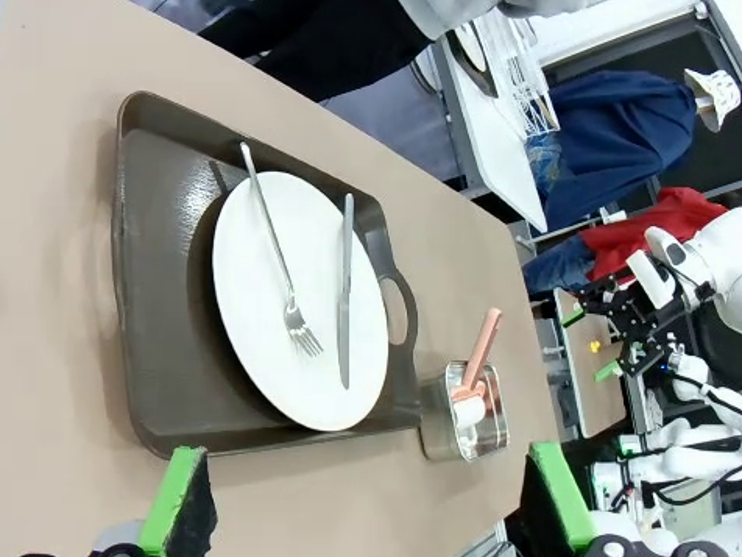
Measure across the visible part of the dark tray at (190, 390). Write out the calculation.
True size ≈ 28.0 cm
Edge pixels: (251, 139), (279, 445)
Apparent size = √((279 − 251)² + (445 − 139)²) = 307 px
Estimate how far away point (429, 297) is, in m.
0.82
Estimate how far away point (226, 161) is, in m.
0.51
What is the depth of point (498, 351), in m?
1.01
